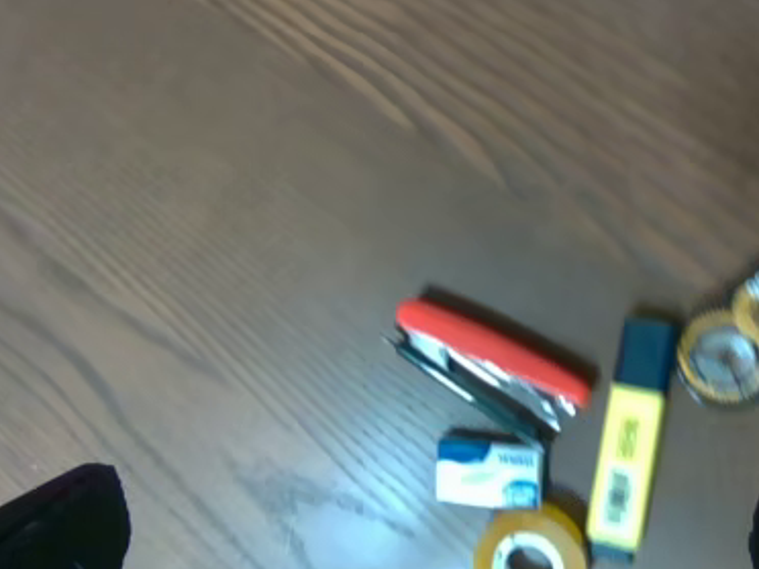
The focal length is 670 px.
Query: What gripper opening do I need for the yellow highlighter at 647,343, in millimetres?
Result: around 26 millimetres
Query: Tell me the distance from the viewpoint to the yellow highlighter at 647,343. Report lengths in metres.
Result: around 0.312 metres
